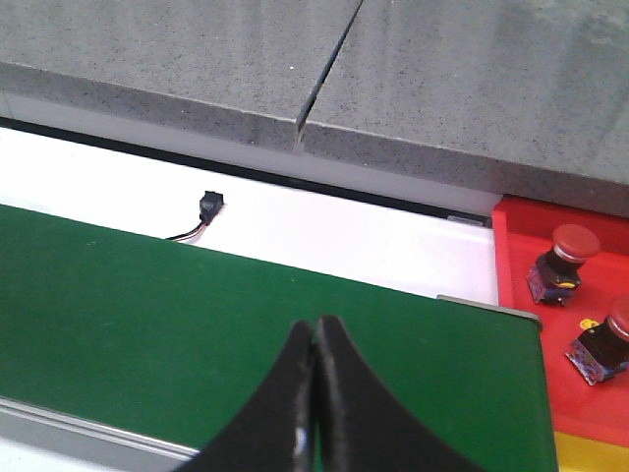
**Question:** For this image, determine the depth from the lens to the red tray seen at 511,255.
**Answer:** About 50.3 centimeters from the camera.

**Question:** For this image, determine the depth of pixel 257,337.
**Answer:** About 33.4 centimeters from the camera.

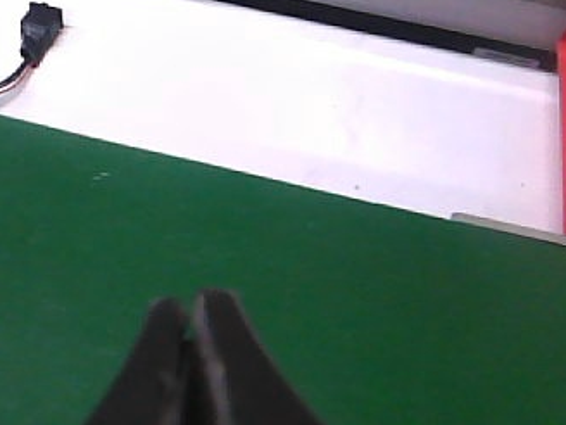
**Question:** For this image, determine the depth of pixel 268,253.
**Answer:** About 34.6 centimeters from the camera.

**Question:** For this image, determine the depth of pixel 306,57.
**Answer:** About 50.4 centimeters from the camera.

